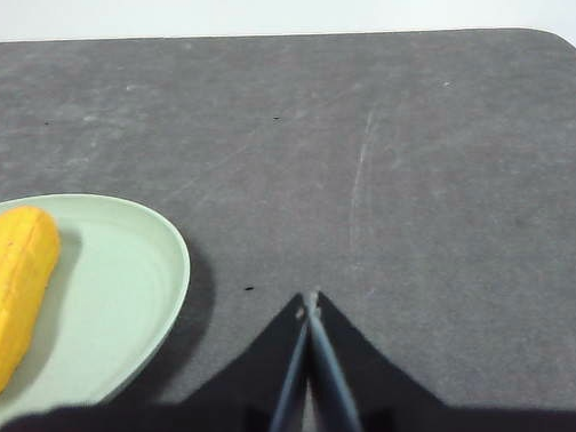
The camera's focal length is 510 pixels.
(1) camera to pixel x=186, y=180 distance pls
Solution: 42.0 centimetres
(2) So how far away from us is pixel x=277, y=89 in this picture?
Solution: 57.2 centimetres
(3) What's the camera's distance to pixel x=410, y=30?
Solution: 74.1 centimetres
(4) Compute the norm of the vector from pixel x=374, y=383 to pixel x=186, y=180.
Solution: 35.2 centimetres
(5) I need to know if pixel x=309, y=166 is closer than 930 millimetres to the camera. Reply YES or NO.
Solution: YES
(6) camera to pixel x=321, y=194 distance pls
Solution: 39.3 centimetres
